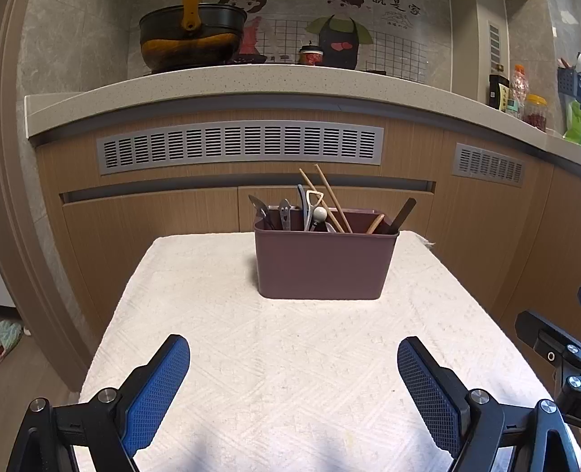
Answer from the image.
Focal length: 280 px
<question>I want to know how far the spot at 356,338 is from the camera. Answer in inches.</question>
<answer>12.2 inches</answer>
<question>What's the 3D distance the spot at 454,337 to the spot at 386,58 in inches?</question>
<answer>42.2 inches</answer>
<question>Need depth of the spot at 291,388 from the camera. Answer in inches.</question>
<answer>9.7 inches</answer>
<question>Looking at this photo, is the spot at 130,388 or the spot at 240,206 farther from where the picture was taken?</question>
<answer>the spot at 240,206</answer>
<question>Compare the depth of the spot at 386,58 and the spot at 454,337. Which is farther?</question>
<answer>the spot at 386,58</answer>
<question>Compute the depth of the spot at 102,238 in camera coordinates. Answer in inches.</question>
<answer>21.3 inches</answer>
